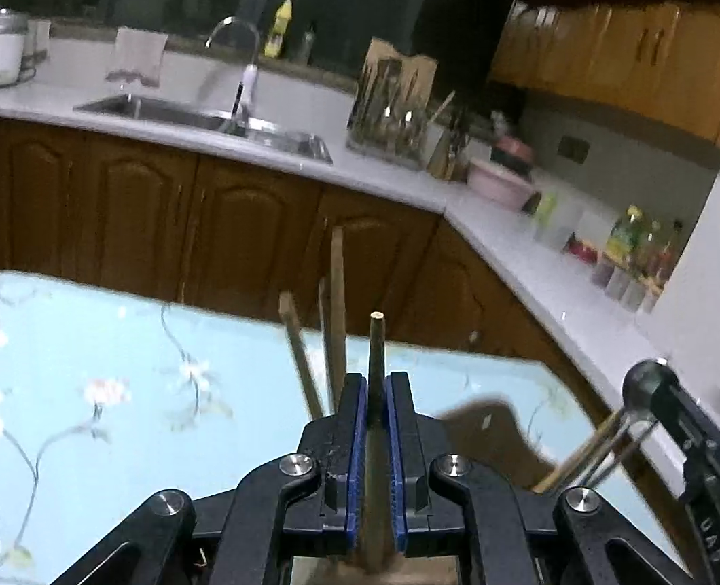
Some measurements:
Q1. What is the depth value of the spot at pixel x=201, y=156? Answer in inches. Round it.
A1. 40 in

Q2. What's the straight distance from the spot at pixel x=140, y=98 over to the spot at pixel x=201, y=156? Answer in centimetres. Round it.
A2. 61 cm

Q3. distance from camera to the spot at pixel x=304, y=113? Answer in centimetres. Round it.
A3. 151 cm

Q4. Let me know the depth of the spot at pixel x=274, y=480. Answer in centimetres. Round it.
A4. 8 cm

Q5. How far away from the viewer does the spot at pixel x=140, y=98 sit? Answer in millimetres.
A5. 1301 mm

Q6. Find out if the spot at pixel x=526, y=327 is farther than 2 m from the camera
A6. no

